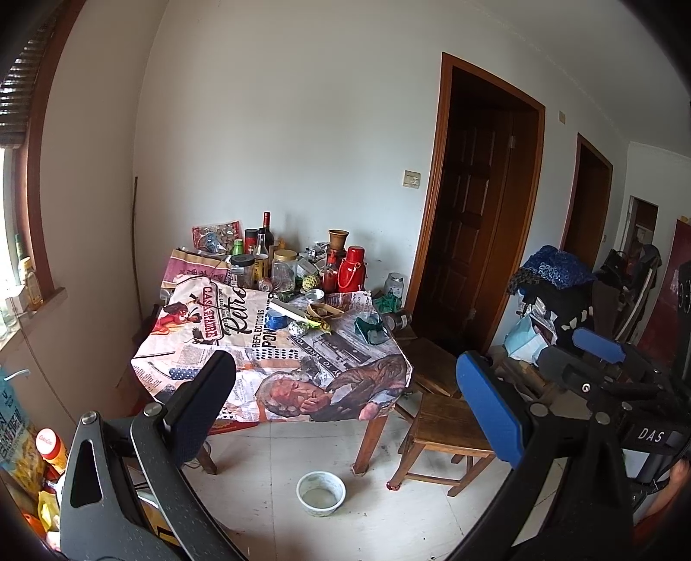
The true width of the red jug at (351, 271) is 10.2 cm.
The longest side of the red jug at (351, 271) is approximately 17.2 cm.
Of the two, the red jug at (351, 271) and the patterned cloth at (562, 269), the one nearest the camera is the red jug.
